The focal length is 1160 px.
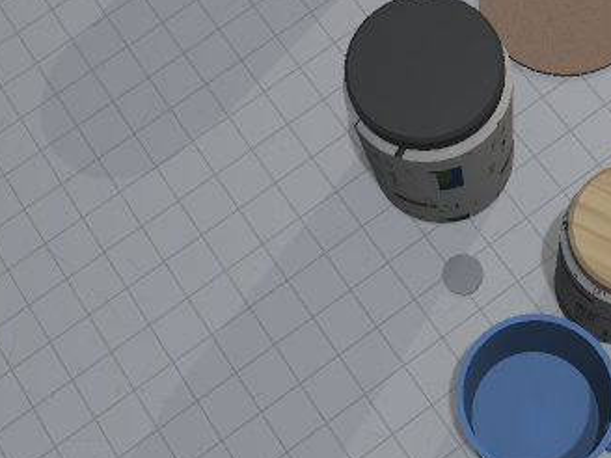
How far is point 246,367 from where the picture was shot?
2.116ft

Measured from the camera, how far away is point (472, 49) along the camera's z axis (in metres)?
0.515

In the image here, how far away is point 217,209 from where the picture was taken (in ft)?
2.196

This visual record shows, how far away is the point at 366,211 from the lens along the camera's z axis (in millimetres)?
654

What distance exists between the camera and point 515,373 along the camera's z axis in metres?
0.615

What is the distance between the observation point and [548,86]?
0.652 m
